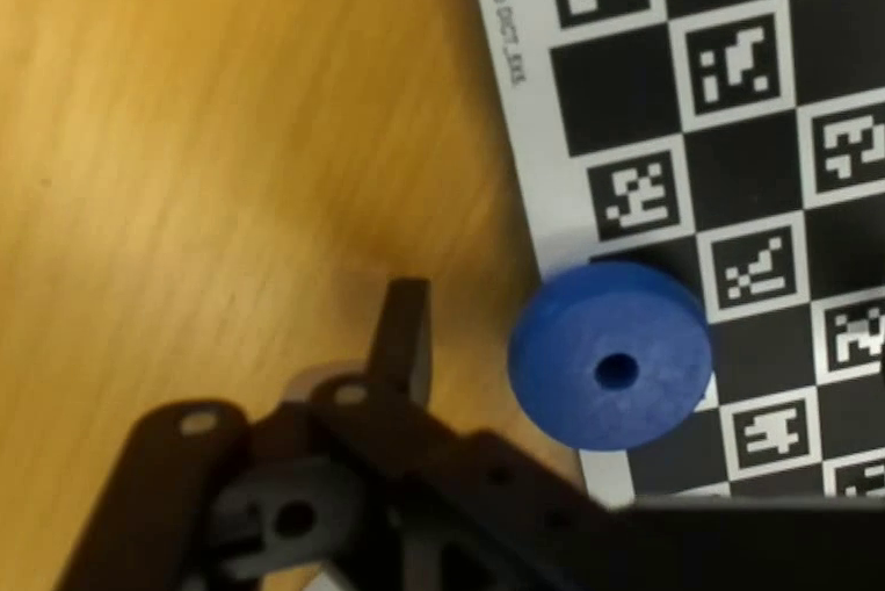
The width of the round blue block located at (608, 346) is 1.5 inches.
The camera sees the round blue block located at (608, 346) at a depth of 6.1 inches.
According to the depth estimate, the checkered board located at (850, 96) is 5.8 inches from the camera.
